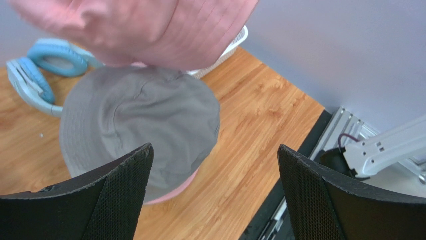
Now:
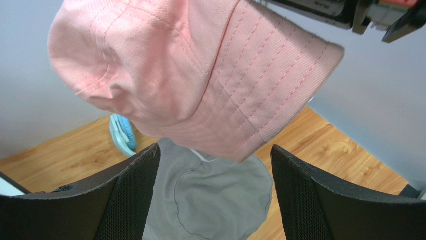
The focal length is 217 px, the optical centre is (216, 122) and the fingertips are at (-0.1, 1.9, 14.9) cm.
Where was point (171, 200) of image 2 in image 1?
[111, 132]
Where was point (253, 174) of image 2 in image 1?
[199, 99]
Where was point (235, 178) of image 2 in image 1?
[182, 104]
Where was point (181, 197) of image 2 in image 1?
[123, 128]
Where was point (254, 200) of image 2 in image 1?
[203, 125]
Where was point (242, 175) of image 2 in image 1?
[188, 101]
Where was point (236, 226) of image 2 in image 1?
[188, 151]
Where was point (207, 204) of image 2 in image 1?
[154, 133]
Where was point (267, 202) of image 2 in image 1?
[216, 126]
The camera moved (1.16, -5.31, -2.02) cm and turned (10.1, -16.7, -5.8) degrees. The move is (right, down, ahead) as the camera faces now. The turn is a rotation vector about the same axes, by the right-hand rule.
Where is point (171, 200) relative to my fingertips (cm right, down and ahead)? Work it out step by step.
Match in image 1: (111, 132)
Lens distortion: small
Without the rotation = (111, 132) rotated by (-10.1, 16.7, 5.8) degrees = (178, 162)
Parallax in y = 162 - 200 = -38 px
Pixels from centre = 162 - 122 = 40 px
Depth = (focal length · move down - pixels from centre · move ahead) / parallax = (217 · (-5.31) - 40 · (-2.02)) / (-38) = (-1152.27 - (-80.8)) / (-38) = -1071.47 / (-38) = 28.2 cm
Right of the camera = (x - centre x) · depth / focal length = (171 - 216) · 28.2 / 217 = -5.8 cm
Down from the camera = (y - centre y) · depth / focal length = (200 - 122) · 28.2 / 217 = 10.1 cm
From the fingertips = (right, down, depth) - fingertips = (-5.8, 10.1, 28.2) - (-0.1, 1.9, 14.9) = (-5.7, 8.2, 13.3) cm
Is that point where the fingertips would close? no
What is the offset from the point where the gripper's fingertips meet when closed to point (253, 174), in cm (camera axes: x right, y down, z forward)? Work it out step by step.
Match in image 1: (199, 99)
Lens distortion: small
Without the rotation = (199, 99) rotated by (-10.1, 16.7, 5.8) degrees = (264, 139)
Parallax in y = 139 - 174 = -35 px
Pixels from centre = 139 - 122 = 17 px
Depth = (focal length · move down - pixels from centre · move ahead) / parallax = (217 · (-5.31) - 17 · (-2.02)) / (-35) = (-1152.27 - (-34.34)) / (-35) = -1117.93 / (-35) = 31.9 cm
Right of the camera = (x - centre x) · depth / focal length = (253 - 216) · 31.9 / 217 = 5.4 cm
Down from the camera = (y - centre y) · depth / focal length = (174 - 122) · 31.9 / 217 = 7.6 cm
From the fingertips = (right, down, depth) - fingertips = (5.4, 7.6, 31.9) - (-0.1, 1.9, 14.9) = (5.5, 5.7, 17.0) cm
Is that point where the fingertips would close? no
